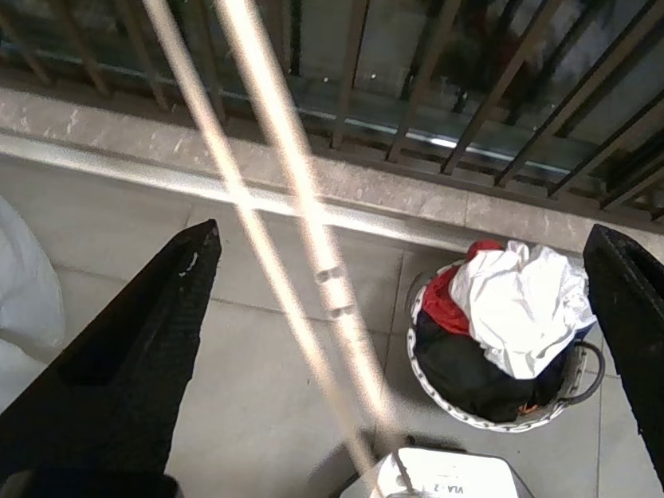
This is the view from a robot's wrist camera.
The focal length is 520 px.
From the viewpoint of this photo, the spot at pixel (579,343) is 1044 mm away.
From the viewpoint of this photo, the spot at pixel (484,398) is 1050 mm away.
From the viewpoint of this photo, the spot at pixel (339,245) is 1434 mm away.
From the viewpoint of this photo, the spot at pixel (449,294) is 1065 mm away.
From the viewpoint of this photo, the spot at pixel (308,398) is 1311 mm away.
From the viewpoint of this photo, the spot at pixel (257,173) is 1186 mm away.
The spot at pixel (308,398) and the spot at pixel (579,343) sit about 656 mm from each other.
